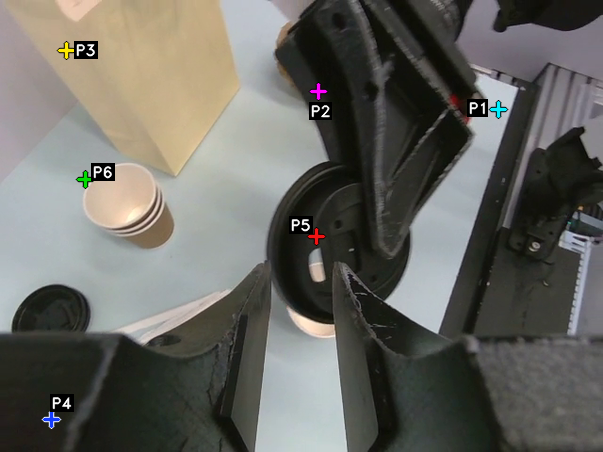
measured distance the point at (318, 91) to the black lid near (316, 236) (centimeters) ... 8.2
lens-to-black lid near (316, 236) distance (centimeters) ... 17.9
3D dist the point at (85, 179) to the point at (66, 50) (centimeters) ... 22.7
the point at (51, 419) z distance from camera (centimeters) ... 3.0
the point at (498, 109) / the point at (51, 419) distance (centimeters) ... 76.4
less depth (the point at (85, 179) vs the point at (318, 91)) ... point at (318, 91)
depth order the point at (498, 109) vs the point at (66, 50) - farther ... point at (498, 109)
